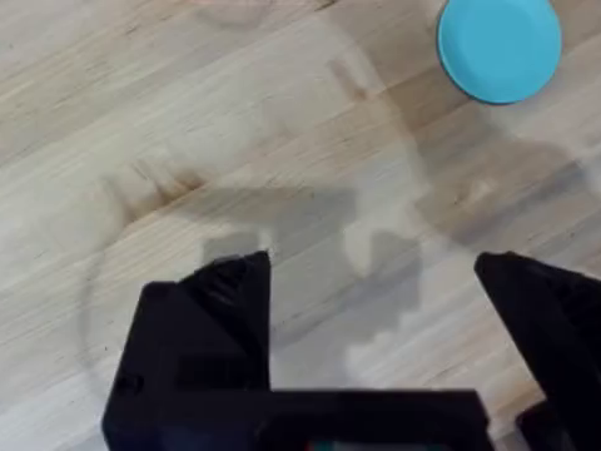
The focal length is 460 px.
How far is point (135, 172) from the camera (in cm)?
39.1
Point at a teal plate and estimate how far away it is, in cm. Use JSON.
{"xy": [497, 33], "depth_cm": 41.2}
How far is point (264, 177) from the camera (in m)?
0.400
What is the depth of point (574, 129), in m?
0.422
